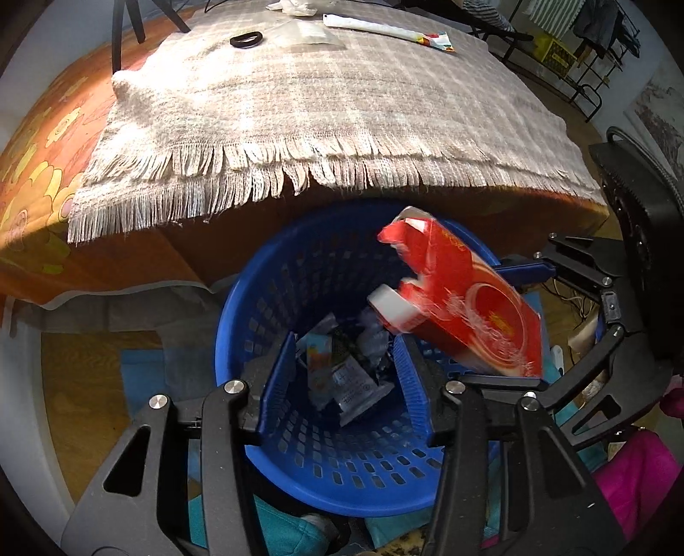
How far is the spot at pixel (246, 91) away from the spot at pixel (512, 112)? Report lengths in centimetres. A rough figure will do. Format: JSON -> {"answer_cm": 30}
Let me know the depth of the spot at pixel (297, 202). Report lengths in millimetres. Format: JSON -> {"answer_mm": 152}
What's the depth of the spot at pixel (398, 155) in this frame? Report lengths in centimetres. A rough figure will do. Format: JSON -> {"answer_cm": 16}
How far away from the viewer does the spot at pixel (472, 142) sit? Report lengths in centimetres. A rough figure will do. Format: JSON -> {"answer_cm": 18}
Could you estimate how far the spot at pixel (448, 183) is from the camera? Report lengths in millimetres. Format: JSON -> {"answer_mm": 163}
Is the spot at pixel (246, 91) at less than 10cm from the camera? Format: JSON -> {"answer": false}
